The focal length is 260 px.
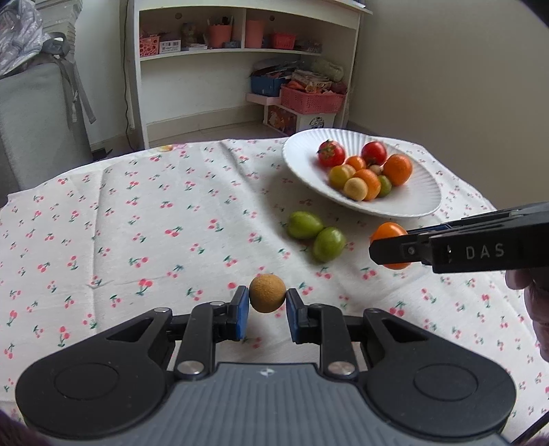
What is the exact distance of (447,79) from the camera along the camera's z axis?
723mm

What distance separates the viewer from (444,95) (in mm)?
775

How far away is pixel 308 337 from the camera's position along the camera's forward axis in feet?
0.325

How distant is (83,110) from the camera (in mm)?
798

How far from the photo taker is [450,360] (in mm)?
53

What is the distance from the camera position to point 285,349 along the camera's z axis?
0.543 ft

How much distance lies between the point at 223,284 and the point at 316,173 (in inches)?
7.02

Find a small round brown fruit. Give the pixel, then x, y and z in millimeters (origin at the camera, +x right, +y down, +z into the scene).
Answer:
(267, 294), at (0, 35, 148)

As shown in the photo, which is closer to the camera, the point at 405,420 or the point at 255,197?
the point at 405,420

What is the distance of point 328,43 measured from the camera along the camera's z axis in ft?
3.381

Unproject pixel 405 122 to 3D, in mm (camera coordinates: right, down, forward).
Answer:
(663, -535, 1007)

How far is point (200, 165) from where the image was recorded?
32.4 centimetres

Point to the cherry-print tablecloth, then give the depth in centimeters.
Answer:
(154, 223), 24.5 centimeters

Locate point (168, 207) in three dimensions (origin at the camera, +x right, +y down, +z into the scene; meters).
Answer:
(-0.107, -0.030, 0.264)

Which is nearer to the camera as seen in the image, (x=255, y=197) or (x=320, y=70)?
(x=255, y=197)

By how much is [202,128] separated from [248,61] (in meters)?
0.456

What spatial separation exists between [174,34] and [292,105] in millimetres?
657

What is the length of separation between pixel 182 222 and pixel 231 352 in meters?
0.143

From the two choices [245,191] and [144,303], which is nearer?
[144,303]
